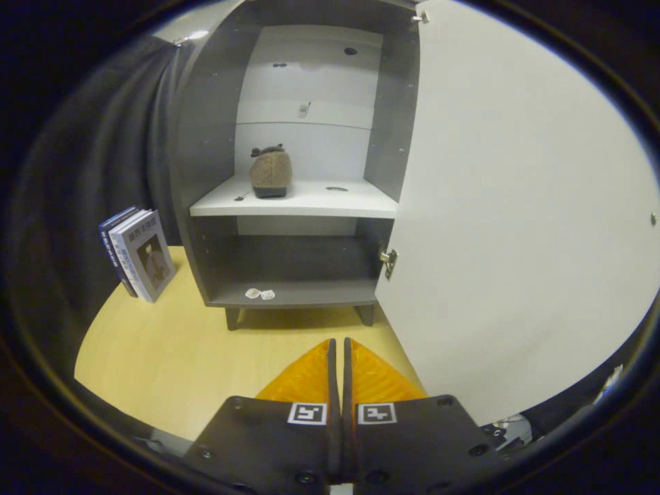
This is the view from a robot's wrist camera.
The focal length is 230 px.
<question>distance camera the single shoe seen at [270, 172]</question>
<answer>Roughly 32.1 cm.</answer>
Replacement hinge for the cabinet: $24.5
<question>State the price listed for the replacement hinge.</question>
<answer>$24.5</answer>
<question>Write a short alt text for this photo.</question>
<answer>A gripper faces an open cabinet on a pale wooden surface, with a brown item on its shelf.</answer>
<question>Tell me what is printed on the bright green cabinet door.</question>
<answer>The door is white, not green, and looks plain.</answer>
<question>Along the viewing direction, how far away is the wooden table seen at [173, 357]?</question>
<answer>Roughly 35.0 cm.</answer>
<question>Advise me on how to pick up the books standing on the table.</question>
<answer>Grip them firmly by the covers</answer>
